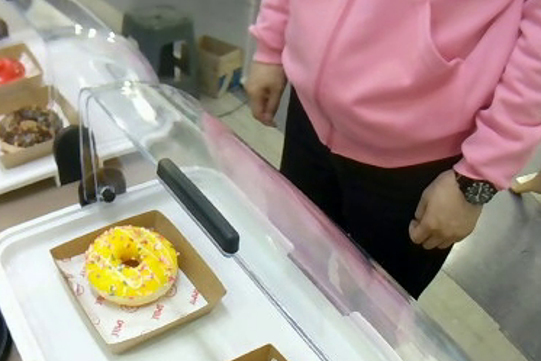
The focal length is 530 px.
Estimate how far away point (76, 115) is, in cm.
71.3
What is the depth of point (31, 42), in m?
0.922
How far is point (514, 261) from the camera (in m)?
1.832
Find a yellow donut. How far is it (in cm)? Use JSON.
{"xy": [131, 263], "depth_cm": 53.4}
